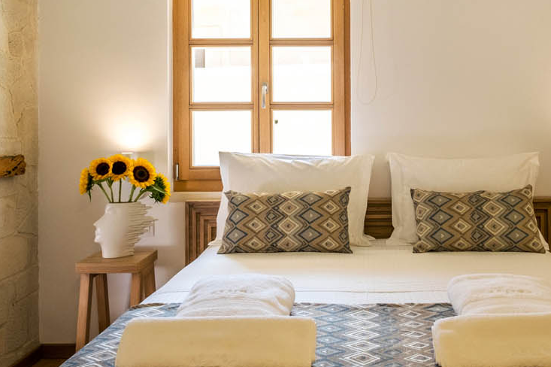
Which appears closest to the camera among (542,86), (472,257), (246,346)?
(246,346)

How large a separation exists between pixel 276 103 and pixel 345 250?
107 cm

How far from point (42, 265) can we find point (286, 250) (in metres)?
1.54

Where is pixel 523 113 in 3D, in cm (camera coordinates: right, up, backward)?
(139, 39, -361)

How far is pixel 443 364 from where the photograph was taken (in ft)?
5.75

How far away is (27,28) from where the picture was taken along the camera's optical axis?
378cm

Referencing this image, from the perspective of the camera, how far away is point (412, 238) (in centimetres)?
340

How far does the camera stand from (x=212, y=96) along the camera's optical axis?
3938 millimetres

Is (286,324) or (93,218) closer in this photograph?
(286,324)

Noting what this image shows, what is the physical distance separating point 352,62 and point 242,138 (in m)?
0.78

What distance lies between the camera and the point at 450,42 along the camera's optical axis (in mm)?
3629

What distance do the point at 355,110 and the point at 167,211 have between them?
3.91 feet

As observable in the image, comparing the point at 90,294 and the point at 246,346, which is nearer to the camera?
the point at 246,346

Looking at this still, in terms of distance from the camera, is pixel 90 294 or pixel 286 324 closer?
pixel 286 324

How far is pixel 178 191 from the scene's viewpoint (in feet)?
13.0

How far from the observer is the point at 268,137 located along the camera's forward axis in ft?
12.8

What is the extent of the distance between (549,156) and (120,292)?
8.22ft

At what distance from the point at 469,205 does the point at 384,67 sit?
972mm

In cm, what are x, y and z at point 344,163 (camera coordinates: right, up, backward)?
(37, 11, -351)

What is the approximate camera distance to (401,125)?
370 centimetres

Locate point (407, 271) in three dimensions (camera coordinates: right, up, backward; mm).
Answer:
(566, -370, -2849)

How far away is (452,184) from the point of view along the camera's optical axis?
339 centimetres

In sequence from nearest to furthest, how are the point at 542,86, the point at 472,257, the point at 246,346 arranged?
the point at 246,346, the point at 472,257, the point at 542,86
